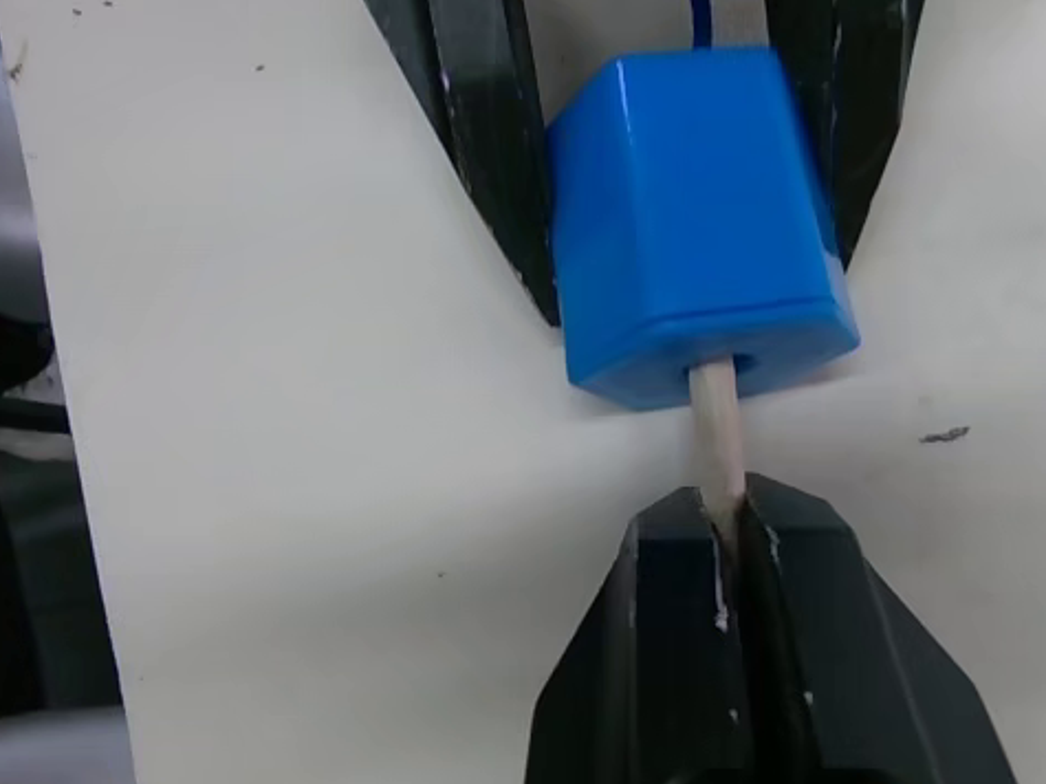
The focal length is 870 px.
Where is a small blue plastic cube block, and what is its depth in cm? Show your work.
Pixel: (692, 221)
Opposite edges: (670, 53), (714, 358)
Size in pixels = sqrt((714 - 670)^2 + (358 - 53)^2) = 308 px
Actual size ≈ 3.3 cm
Distance = focal length * actual size / size in pixels = 870 * 3.3 / 308 = 9.3 cm
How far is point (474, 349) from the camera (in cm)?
10.7
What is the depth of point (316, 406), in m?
0.106
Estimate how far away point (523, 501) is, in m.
0.105
